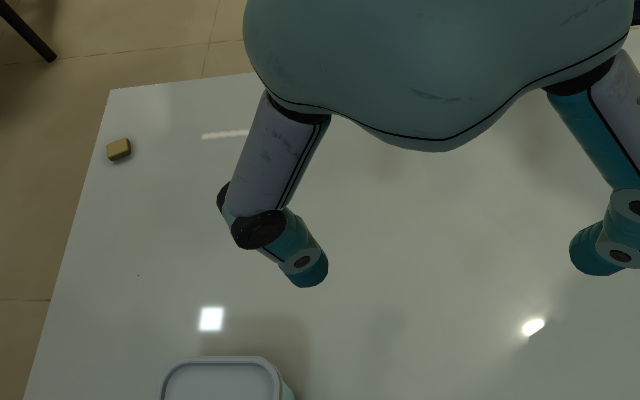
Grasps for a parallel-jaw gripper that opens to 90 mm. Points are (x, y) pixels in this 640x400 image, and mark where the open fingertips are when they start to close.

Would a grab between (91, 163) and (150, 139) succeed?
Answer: Yes

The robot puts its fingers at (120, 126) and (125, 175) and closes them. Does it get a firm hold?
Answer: Yes

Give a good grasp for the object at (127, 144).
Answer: [[119, 136], [122, 165]]

